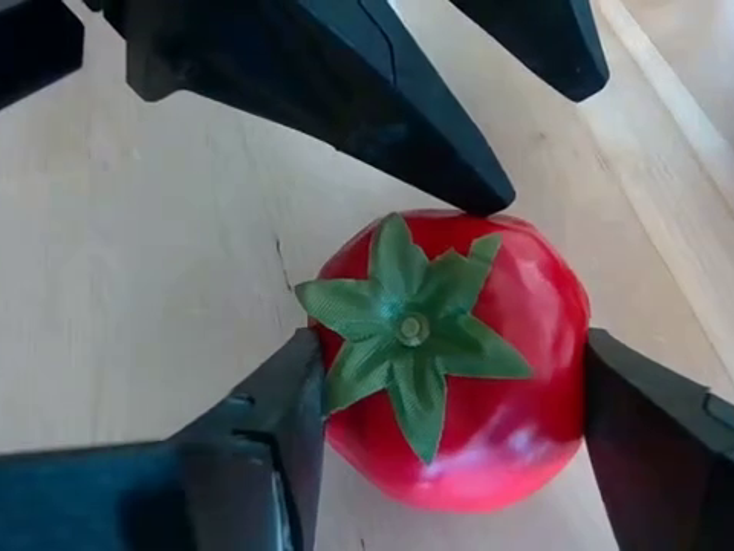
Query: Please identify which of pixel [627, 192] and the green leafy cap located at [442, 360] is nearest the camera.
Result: green leafy cap located at [442, 360]
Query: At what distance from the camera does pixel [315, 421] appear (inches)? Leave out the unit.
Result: 3.3
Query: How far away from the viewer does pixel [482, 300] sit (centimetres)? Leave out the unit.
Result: 9.2
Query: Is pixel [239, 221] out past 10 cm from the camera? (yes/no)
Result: Yes
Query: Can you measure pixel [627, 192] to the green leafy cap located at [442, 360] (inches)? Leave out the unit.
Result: 4.7
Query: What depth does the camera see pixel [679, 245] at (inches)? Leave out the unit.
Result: 6.2
